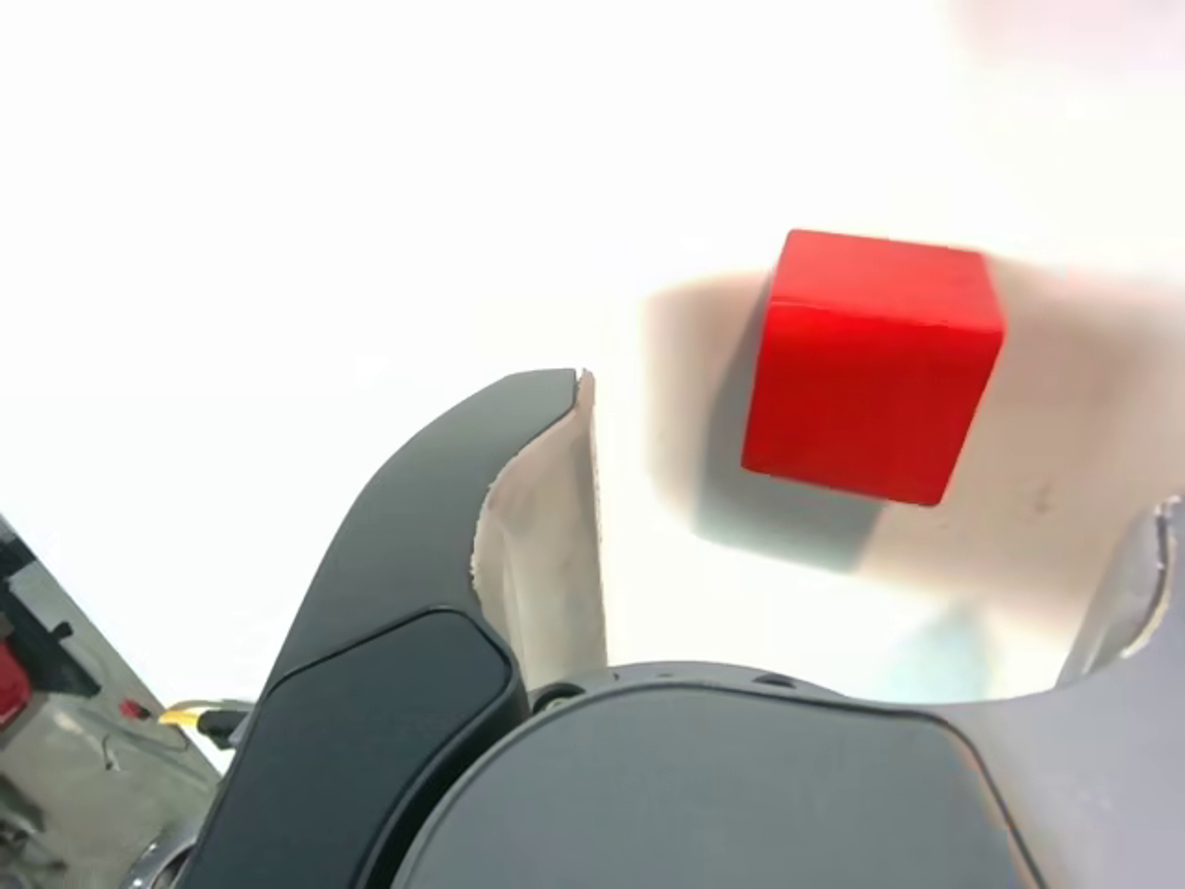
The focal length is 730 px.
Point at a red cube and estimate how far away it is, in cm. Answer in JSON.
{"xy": [882, 338], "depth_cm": 11.9}
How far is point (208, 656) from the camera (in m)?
0.380
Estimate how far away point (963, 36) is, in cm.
12.7
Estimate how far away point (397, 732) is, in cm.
6.4
